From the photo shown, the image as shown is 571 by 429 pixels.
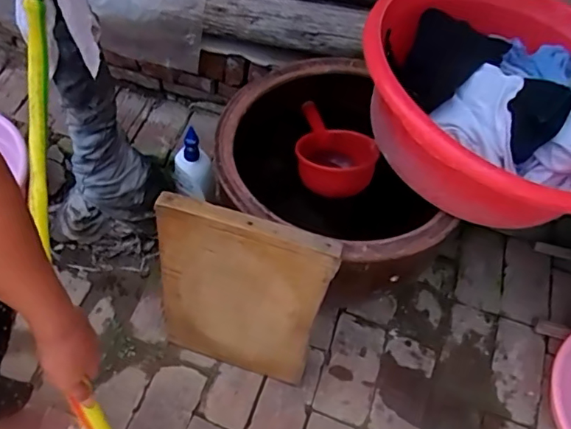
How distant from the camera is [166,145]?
60.39 inches

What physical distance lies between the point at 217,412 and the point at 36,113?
0.75 meters

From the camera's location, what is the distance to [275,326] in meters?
1.04

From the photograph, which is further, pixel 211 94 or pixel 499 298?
pixel 211 94

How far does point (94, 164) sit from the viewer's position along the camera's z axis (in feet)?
3.65

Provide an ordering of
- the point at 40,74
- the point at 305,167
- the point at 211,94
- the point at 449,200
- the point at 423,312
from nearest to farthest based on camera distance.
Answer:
1. the point at 40,74
2. the point at 449,200
3. the point at 305,167
4. the point at 423,312
5. the point at 211,94

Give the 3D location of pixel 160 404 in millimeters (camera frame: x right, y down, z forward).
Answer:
(-282, 425, 1161)

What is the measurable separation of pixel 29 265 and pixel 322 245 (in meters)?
0.47

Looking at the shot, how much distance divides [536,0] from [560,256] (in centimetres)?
72.3

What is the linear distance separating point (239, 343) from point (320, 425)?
0.27 m

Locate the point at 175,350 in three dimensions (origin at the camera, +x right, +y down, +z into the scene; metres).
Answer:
(-0.260, 0.320, 1.219)

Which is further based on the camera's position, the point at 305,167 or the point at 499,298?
the point at 499,298

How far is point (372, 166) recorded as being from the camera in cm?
106.2

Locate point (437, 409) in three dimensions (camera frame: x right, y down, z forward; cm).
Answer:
(34.6, 44.6, 121.5)

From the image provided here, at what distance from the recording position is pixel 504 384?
1.26 metres

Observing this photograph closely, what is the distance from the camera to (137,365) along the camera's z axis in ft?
3.93

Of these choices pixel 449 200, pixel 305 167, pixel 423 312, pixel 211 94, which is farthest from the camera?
pixel 211 94

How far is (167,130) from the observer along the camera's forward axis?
5.161ft

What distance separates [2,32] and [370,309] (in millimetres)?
1443

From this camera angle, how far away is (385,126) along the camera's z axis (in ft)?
2.77

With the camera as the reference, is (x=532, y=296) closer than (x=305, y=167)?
No

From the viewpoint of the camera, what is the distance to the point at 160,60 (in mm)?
1415

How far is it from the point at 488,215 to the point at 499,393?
59.9cm
